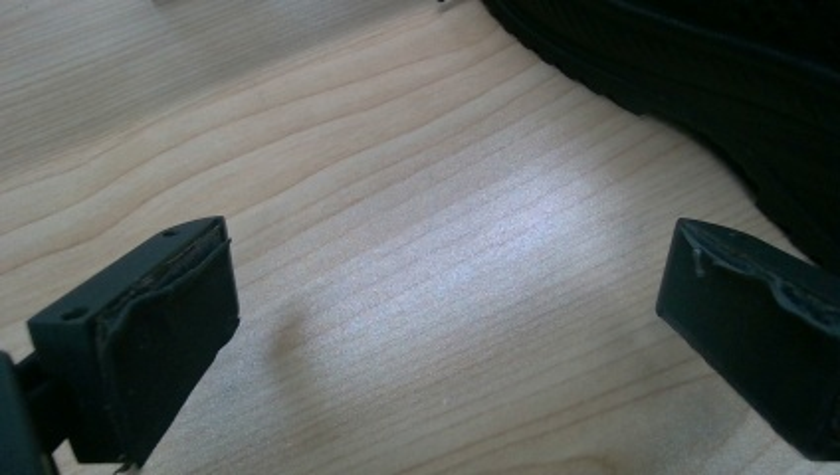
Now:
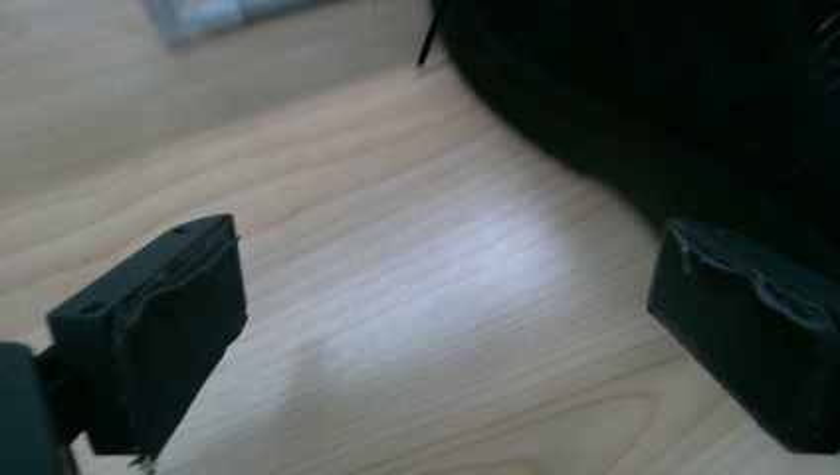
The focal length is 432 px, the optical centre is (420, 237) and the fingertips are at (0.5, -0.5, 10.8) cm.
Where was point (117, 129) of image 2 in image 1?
[103, 95]
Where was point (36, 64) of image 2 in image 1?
[12, 29]
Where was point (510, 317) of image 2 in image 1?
[565, 286]
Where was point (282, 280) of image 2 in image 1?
[293, 253]
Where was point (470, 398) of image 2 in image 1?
[523, 384]
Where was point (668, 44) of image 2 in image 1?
out of view
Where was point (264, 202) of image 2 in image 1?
[270, 166]
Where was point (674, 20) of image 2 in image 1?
out of view
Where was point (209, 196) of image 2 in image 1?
[207, 163]
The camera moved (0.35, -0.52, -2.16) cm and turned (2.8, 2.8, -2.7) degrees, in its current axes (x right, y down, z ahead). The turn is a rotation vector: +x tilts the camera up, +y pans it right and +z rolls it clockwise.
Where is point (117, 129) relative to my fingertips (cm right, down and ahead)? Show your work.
In image 1: (103, 95)
Lens distortion: small
With the camera's turn undone = (103, 95) rotated by (-2.8, -2.8, 2.7) degrees = (82, 98)
Parallax in x = 82 - 117 = -35 px
Pixels from centre = 82 - 420 = -338 px
Depth = (focal length · move right - pixels from centre · move ahead) / parallax = (432 · 0.35 - (-338) · (-2.16)) / (-35) = (151.2 - 730.08) / (-35) = -578.88 / (-35) = 16.5 cm
Right of the camera = (x - centre x) · depth / focal length = (117 - 420) · 16.5 / 432 = -11.6 cm
Down from the camera = (y - centre y) · depth / focal length = (129 - 237) · 16.5 / 432 = -4.1 cm
From the fingertips = (right, down, depth) - fingertips = (-11.6, -4.1, 16.5) - (0.5, -0.5, 10.8) = (-12.1, -3.6, 5.7) cm
Between the fingers? no
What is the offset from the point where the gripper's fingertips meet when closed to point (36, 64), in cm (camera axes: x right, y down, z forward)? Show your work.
In image 1: (12, 29)
Lens distortion: small
With the camera's turn undone = (12, 29) rotated by (-2.8, -2.8, 2.7) degrees = (-9, 25)
Parallax in x = -9 - 36 = -45 px
Pixels from centre = -9 - 420 = -429 px
Depth = (focal length · move right - pixels from centre · move ahead) / parallax = (432 · 0.35 - (-429) · (-2.16)) / (-45) = (151.2 - 926.64) / (-45) = -775.44 / (-45) = 17.2 cm
Right of the camera ≈ -15.4 cm
Down from the camera ≈ -7.0 cm
From the fingertips = (right, down, depth) - fingertips = (-15.4, -7.0, 17.2) - (0.5, -0.5, 10.8) = (-15.9, -6.5, 6.4) cm
Between the fingers? no
